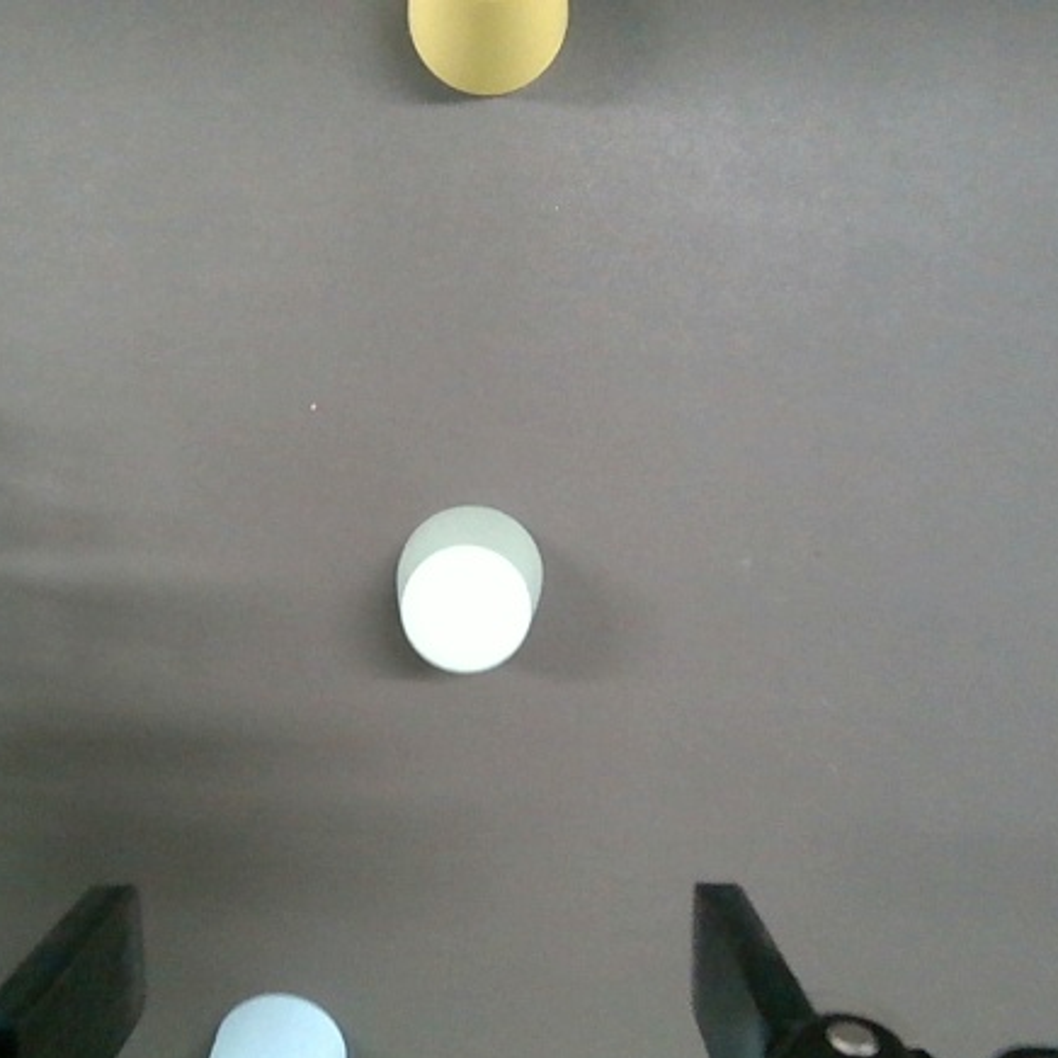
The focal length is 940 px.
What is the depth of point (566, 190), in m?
0.460
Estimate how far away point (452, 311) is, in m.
0.471
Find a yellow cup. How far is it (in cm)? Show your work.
Location: (484, 47)
Edges: (418, 48), (559, 48)
Apparent size = 559 - 418 = 141 px
True size ≈ 6.5 cm
Distance = focal length × true size / apparent size = 940 × 6.5 / 141 = 43.3 cm
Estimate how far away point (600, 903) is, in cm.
52.2
